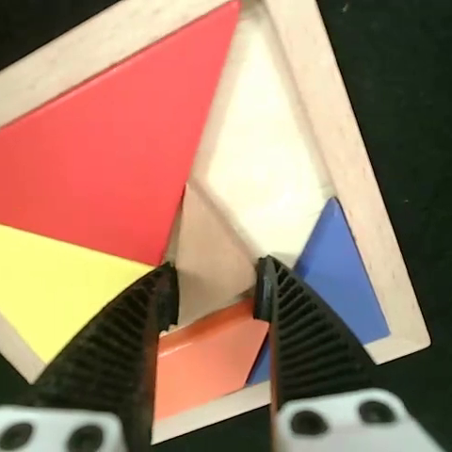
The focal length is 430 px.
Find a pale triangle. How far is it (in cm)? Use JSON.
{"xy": [216, 267], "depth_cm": 13.3}
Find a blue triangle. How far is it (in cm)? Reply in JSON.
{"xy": [329, 264], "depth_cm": 13.1}
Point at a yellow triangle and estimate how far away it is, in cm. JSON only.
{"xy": [46, 284], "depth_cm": 13.5}
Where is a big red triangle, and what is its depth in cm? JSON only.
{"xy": [88, 171], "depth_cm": 11.8}
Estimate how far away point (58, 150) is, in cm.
11.5
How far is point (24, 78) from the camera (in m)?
0.107
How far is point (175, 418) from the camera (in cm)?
15.7
